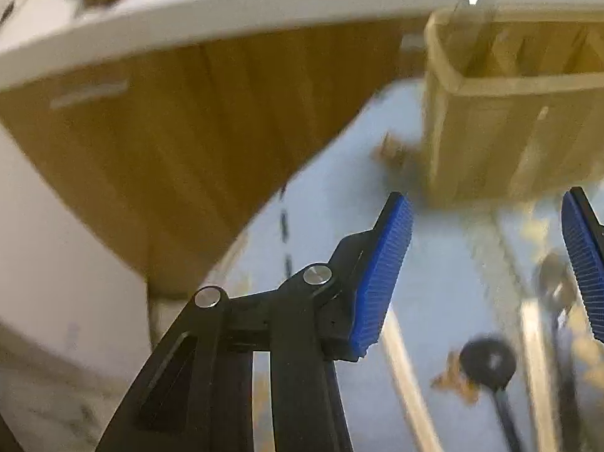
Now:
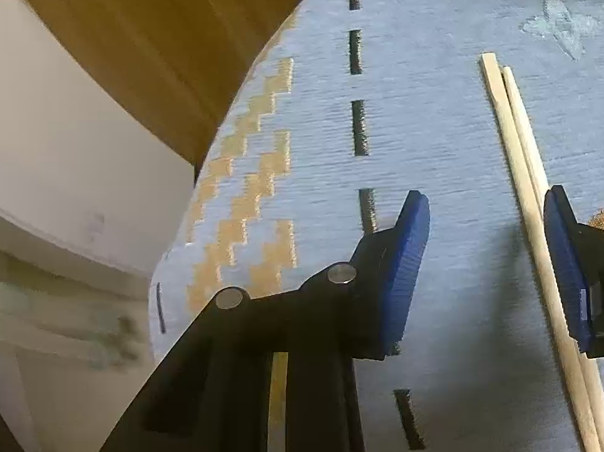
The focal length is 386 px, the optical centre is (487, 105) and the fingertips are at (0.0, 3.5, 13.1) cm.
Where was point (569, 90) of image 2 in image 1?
[423, 299]
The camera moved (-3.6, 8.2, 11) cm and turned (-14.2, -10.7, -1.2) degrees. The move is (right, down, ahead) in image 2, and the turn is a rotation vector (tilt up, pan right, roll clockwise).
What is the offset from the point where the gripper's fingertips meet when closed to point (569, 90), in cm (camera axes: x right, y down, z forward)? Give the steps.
Match in image 1: (423, 299)
Lens distortion: too large to triangulate
Depth by eye ≈ 17.4 cm
Right of the camera = (x - centre x) · depth / focal length = (569 - 487) · 17.4 / 386 = 3.7 cm
Down from the camera = (y - centre y) · depth / focal length = (90 - 105) · 17.4 / 386 = -0.7 cm
From the fingertips = (right, down, depth) - fingertips = (3.7, -0.7, 17.4) - (0.0, 3.5, 13.1) = (3.7, -4.2, 4.3) cm
Is that point where the fingertips would close? no
